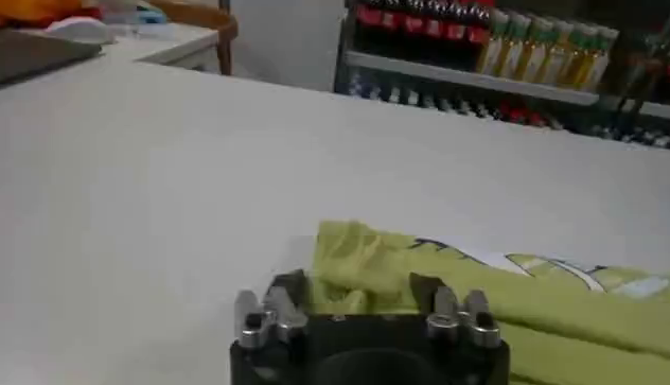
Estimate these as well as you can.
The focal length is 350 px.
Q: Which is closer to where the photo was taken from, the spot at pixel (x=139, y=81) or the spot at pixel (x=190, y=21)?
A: spot at pixel (x=139, y=81)
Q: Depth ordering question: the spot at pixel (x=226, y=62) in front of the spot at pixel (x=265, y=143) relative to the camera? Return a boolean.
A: False
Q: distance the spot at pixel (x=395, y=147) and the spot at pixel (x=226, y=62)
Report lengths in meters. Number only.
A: 1.161
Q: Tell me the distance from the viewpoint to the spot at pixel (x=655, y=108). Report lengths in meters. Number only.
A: 1.207
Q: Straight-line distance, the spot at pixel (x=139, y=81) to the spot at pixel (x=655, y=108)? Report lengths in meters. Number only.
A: 1.571
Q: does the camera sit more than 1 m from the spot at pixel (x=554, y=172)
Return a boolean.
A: False
